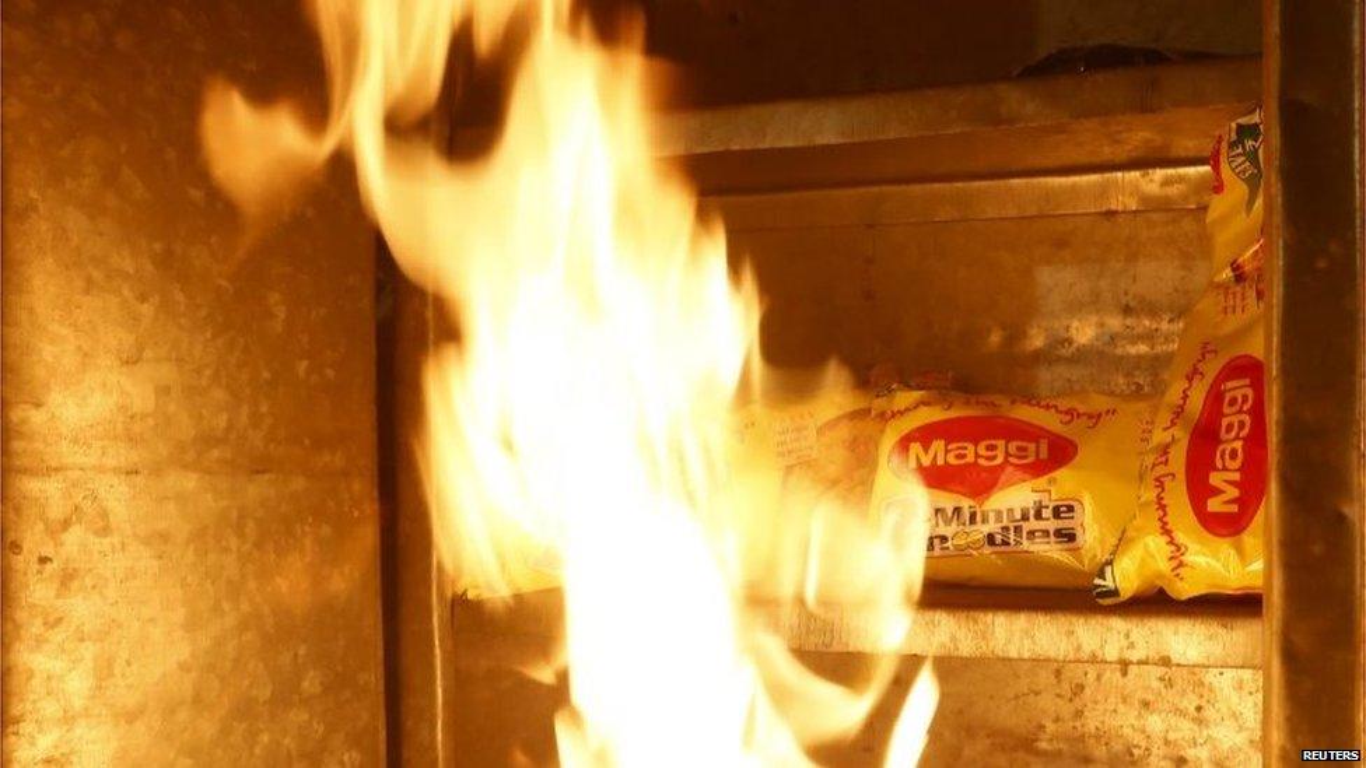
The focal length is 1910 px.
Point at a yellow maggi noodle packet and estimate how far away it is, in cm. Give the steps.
Position in the image: (1208, 413)
Endpoints: (1179, 598), (1258, 111)
Size in the image = √((1258 − 1179)² + (598 − 111)²) = 493 px
Real size ≈ 24.0 cm
Distance from the camera = focal length × real size / size in the image = 1910 × 24.0 / 493 = 93.0 cm
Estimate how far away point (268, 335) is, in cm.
98.2
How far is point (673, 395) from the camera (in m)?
1.167
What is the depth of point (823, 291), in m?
1.219
